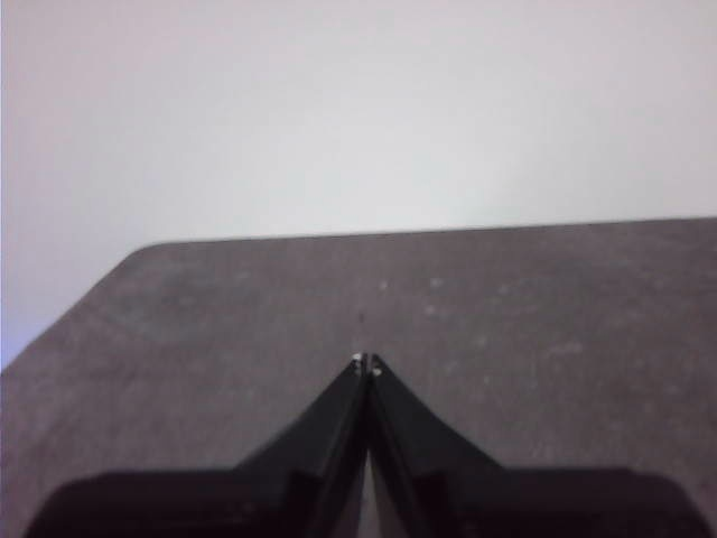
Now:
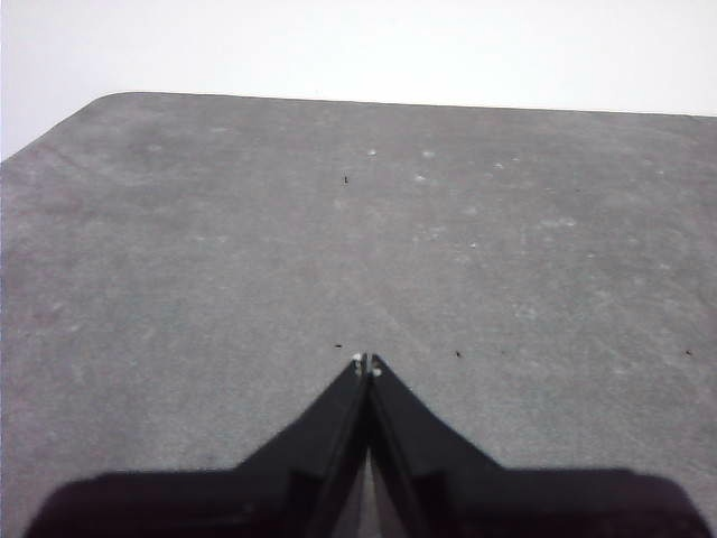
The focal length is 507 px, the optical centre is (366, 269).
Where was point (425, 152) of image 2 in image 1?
[433, 281]
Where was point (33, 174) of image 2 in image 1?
[77, 339]
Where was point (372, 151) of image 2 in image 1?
[383, 285]
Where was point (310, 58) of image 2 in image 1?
[322, 201]
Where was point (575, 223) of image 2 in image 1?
[581, 347]
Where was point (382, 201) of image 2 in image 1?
[396, 337]
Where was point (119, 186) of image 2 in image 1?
[155, 344]
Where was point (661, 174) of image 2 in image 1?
[659, 285]
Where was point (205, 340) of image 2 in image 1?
hidden
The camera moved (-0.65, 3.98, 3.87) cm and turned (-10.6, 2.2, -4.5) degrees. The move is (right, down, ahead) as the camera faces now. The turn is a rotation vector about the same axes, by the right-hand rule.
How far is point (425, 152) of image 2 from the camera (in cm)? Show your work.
In image 1: (433, 281)
Lens distortion: small
Corrected for the turn = (433, 281) rotated by (10.6, -2.2, 4.5) degrees = (416, 191)
Shift in y = 191 - 152 = 39 px
Pixels from centre = 191 - 269 = -78 px
Depth = (focal length * move down - pixels from centre * move ahead) / shift = (507 * 3.98 - (-78) * 3.87) / 39 = (2017.86 - (-301.86)) / 39 = 2319.72 / 39 = 59.5 cm
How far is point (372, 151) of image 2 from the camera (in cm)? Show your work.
In image 1: (383, 285)
Lens distortion: small
Corrected for the turn = (383, 285) rotated by (10.6, -2.2, 4.5) degrees = (366, 191)
Shift in y = 191 - 151 = 40 px
Pixels from centre = 191 - 269 = -78 px
Depth = (focal length * move down - pixels from centre * move ahead) / shift = (507 * 3.98 - (-78) * 3.87) / 40 = (2017.86 - (-301.86)) / 40 = 2319.72 / 40 = 58.0 cm
